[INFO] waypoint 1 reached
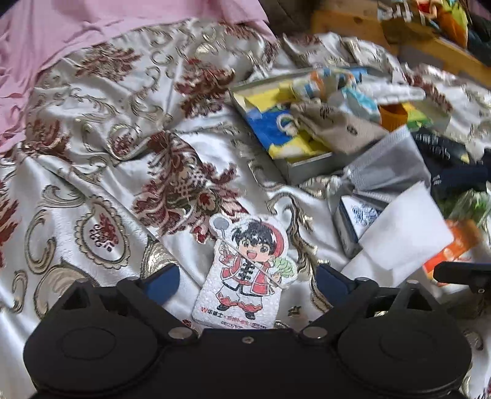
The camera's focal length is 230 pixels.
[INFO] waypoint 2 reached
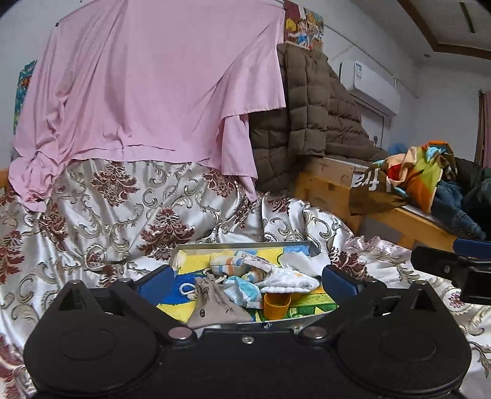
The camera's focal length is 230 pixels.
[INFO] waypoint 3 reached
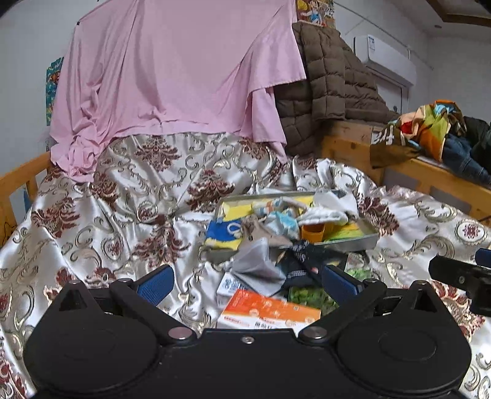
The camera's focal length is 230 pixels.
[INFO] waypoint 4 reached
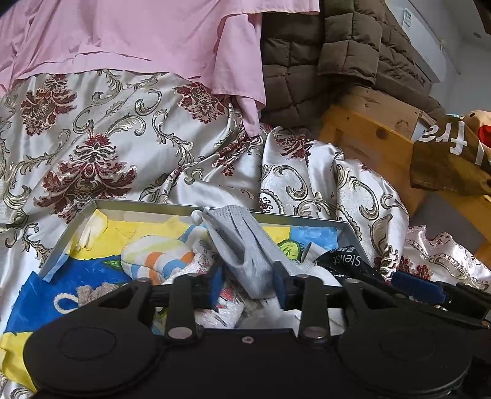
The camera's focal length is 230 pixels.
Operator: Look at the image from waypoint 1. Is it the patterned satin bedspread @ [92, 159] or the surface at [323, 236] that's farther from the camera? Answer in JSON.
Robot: {"result": "patterned satin bedspread @ [92, 159]"}
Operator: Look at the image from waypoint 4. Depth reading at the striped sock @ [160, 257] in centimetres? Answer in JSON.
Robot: {"result_cm": 18.1}
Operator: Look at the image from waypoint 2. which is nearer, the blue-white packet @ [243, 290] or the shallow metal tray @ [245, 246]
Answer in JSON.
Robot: {"result": "blue-white packet"}
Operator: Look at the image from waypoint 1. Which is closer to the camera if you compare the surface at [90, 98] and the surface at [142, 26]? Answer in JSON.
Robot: {"result": "surface at [90, 98]"}
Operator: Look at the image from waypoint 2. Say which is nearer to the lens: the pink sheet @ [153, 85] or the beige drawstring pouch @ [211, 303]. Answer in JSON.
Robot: {"result": "beige drawstring pouch"}
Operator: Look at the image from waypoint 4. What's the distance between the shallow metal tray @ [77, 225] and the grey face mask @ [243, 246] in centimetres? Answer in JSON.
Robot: {"result_cm": 21.9}
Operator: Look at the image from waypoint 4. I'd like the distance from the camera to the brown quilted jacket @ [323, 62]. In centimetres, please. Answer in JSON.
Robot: {"result_cm": 40.8}
